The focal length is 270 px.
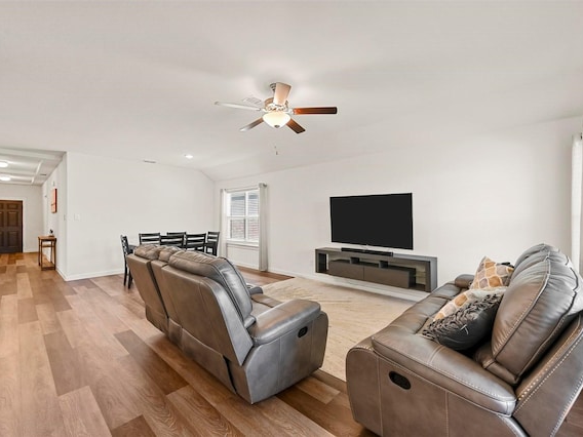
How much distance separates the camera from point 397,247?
4036 millimetres

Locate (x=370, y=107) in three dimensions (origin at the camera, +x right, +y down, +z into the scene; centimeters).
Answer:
(93, -131, 319)

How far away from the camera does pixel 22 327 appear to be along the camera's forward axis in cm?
298

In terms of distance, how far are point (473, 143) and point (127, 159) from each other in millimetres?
6459

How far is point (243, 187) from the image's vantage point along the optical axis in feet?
22.5

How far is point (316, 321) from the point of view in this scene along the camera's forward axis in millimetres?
2011

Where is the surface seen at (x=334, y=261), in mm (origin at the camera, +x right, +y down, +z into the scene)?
(710, 709, 4493)

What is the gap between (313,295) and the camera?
424cm

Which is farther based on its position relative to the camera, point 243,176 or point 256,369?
point 243,176

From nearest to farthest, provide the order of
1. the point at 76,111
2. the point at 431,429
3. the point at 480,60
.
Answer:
the point at 431,429
the point at 480,60
the point at 76,111

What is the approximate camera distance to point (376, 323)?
3.15 meters

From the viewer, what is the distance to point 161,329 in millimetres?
2669

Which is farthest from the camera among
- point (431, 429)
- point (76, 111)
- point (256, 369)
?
point (76, 111)

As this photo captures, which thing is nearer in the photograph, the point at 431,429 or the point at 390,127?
the point at 431,429

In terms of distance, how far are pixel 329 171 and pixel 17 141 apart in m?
5.31

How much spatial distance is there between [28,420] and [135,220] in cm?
509

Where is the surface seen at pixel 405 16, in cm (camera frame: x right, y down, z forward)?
(74, -130, 175)

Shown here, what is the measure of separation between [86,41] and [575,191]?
4516mm

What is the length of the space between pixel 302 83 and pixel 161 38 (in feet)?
4.05

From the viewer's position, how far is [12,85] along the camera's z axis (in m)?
2.66

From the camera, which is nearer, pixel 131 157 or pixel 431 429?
pixel 431 429

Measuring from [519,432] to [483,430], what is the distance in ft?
0.39

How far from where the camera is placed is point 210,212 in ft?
25.3
